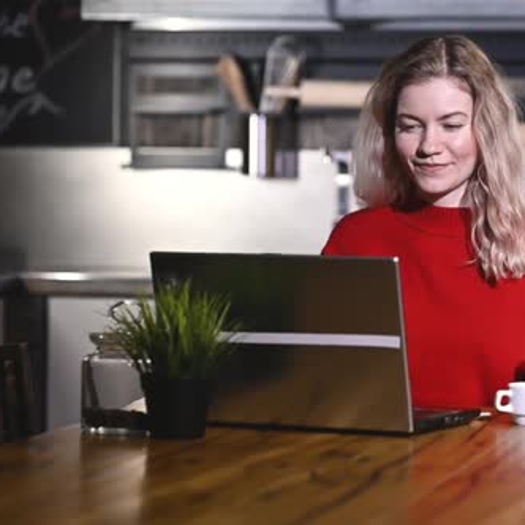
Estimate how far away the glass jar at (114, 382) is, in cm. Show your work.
Opposite edges: (109, 332), (109, 431)
True size ≈ 13.7 cm
Apparent size = 431 - 332 = 99 px
Focal length ≈ 1580 px
Distance from the camera = focal length × true size / apparent size = 1580 × 13.7 / 99 = 218.6 cm
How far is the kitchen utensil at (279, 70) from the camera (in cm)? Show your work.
Opposite edges: (289, 35), (273, 113)
True size ≈ 24.3 cm
Apparent size = √((289 - 273)² + (113 - 35)²) = 80 px
Distance from the camera = focal length × true size / apparent size = 1580 × 24.3 / 80 = 479.9 cm
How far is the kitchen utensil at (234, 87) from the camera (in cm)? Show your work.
Opposite edges: (221, 55), (253, 112)
True size ≈ 19.8 cm
Apparent size = √((253 - 221)² + (112 - 55)²) = 65 px
Distance from the camera = focal length × true size / apparent size = 1580 × 19.8 / 65 = 481.3 cm
